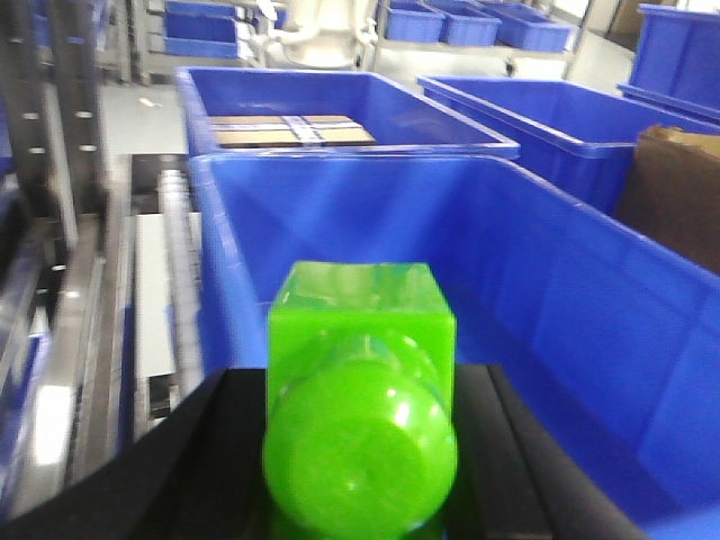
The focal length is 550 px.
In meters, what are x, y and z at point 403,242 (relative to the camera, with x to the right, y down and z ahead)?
(0.062, -0.004, 0.615)

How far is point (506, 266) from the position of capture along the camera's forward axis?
57.6 centimetres

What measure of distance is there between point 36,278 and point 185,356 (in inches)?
8.89

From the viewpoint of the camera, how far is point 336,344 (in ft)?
0.285

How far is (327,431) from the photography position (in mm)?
75

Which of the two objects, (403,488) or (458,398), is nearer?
(403,488)

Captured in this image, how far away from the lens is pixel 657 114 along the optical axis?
0.942 meters

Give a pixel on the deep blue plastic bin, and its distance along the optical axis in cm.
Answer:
(585,305), 47.6 cm

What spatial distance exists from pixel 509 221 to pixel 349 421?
0.528 metres

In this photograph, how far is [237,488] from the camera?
8.0 centimetres

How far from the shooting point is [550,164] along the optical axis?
71.7 centimetres

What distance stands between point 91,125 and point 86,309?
307mm

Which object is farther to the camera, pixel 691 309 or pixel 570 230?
pixel 570 230

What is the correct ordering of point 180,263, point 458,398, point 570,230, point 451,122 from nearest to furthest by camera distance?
1. point 458,398
2. point 570,230
3. point 180,263
4. point 451,122

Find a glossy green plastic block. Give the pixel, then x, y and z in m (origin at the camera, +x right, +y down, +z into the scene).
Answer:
(360, 326), at (0.002, 0.013, 0.088)

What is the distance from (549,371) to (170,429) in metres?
0.489

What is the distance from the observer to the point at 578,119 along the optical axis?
3.503 feet

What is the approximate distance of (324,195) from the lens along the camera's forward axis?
561mm

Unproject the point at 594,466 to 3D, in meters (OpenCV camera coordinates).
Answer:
(0.189, 0.169, 0.429)
